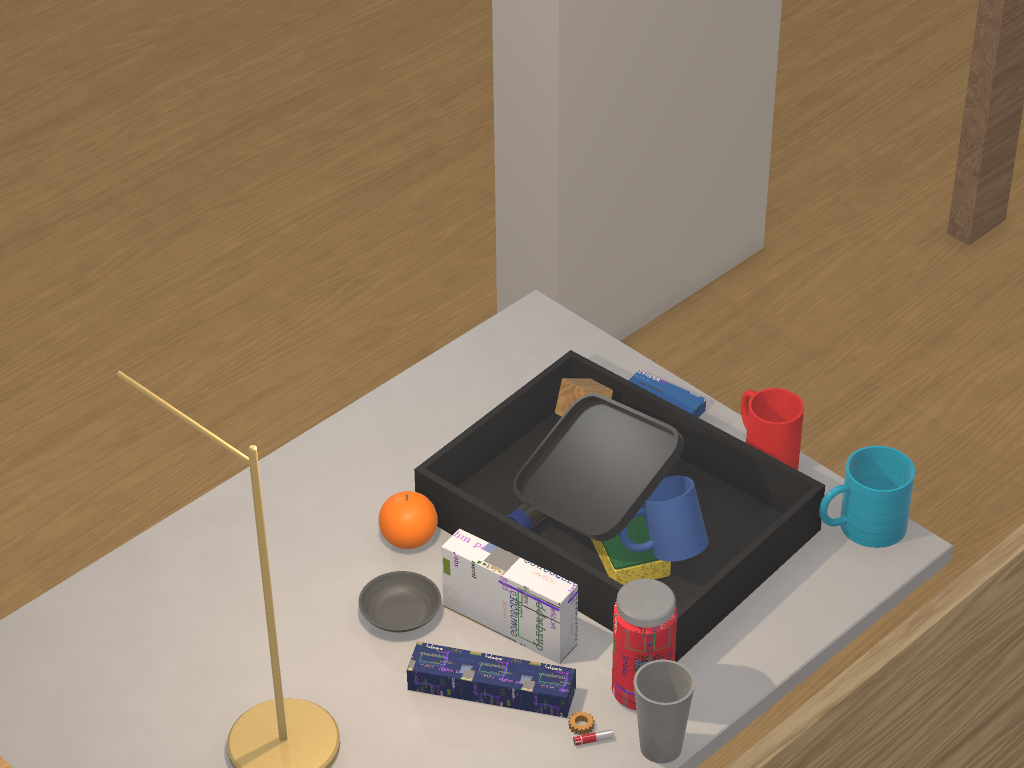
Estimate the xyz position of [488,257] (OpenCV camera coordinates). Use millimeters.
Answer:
(-48, -257, 4787)

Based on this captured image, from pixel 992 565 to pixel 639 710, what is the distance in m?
0.606

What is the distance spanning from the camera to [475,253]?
479.8 centimetres

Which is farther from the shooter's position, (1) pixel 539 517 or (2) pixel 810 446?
(2) pixel 810 446

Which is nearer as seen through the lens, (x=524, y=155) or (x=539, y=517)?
(x=539, y=517)

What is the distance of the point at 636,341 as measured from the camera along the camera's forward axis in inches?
180.18

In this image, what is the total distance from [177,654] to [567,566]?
0.467 metres

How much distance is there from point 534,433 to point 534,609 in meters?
0.388

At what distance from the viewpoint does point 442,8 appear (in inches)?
217.59

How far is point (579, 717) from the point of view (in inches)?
104.59

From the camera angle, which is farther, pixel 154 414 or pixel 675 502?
pixel 154 414

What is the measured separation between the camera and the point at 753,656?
2734 millimetres

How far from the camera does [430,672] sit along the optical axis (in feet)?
8.766

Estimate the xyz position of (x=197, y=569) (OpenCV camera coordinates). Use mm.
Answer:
(-381, 225, 2851)

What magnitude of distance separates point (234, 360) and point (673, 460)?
1.930 metres

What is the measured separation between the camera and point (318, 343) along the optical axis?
4.580 meters

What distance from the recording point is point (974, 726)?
220.3 cm
